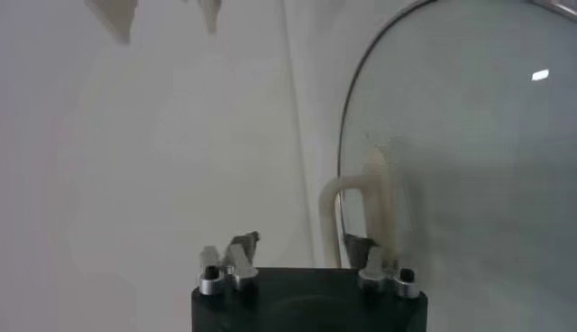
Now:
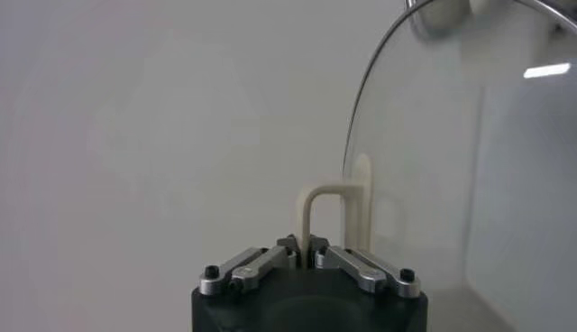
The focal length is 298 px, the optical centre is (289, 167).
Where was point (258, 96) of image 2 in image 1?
[22, 111]
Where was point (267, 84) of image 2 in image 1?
[32, 95]
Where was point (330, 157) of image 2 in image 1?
[129, 171]
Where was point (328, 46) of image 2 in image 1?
[104, 44]
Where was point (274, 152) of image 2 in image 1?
[57, 178]
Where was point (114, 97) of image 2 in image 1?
out of view
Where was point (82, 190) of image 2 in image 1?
out of view
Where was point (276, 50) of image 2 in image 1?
[37, 54]
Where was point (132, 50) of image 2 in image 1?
out of view
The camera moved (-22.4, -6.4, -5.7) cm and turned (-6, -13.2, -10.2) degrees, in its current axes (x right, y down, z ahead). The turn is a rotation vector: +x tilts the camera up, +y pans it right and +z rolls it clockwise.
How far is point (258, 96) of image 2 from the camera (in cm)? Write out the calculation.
In image 1: (22, 111)
Lens distortion: small
Corrected for the turn = (22, 111) rotated by (6, 13.2, 10.2) degrees = (134, 53)
Disparity in x = 134 - 258 = -124 px
Pixels from centre = 134 - 289 = -155 px
Depth = (focal length · move right - pixels from centre · move ahead) / disparity = (298 · (-22.4) - (-155) · (-5.7)) / (-124) = (-6675.2 - 883.5) / (-124) = -7558.7 / (-124) = 61.0 cm
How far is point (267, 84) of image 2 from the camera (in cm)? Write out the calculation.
In image 1: (32, 95)
Lens distortion: small
Corrected for the turn = (32, 95) rotated by (6, 13.2, 10.2) degrees = (143, 40)
Disparity in x = 143 - 267 = -124 px
Pixels from centre = 143 - 289 = -146 px
Depth = (focal length · move right - pixels from centre · move ahead) / disparity = (298 · (-22.4) - (-146) · (-5.7)) / (-124) = (-6675.2 - 832.2) / (-124) = -7507.4 / (-124) = 60.5 cm
